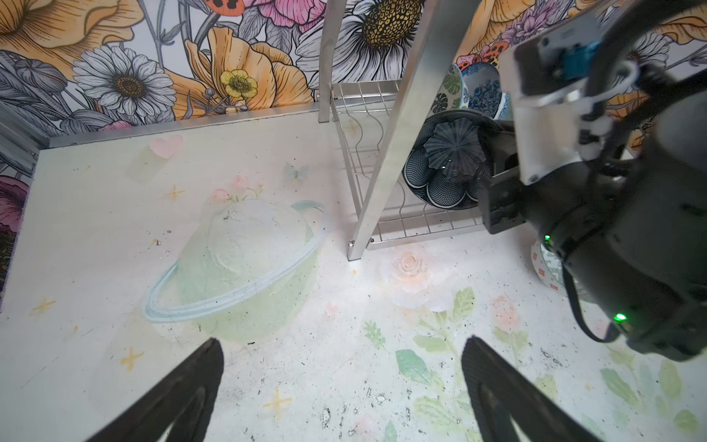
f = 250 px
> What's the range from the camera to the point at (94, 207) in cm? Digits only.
37.5
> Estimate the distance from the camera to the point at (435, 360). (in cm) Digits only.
33.2
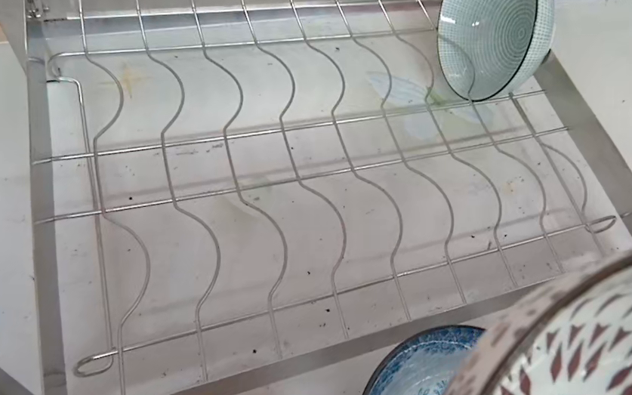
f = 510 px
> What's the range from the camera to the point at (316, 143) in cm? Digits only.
41.6
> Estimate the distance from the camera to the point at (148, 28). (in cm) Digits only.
43.5
